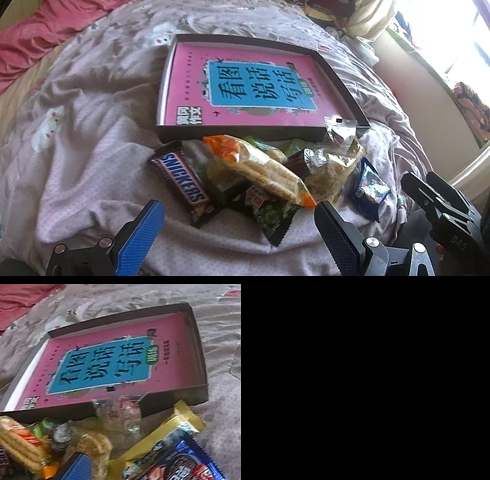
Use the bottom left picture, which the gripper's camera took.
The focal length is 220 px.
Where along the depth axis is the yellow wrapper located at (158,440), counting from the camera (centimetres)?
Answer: 19.8 centimetres
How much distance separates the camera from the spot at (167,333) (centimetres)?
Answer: 35.4 centimetres
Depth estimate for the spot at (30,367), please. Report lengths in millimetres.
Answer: 394 millimetres
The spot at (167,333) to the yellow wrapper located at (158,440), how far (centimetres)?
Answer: 21.1 centimetres
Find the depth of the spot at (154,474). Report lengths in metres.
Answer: 0.175 metres
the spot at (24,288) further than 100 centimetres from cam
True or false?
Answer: false
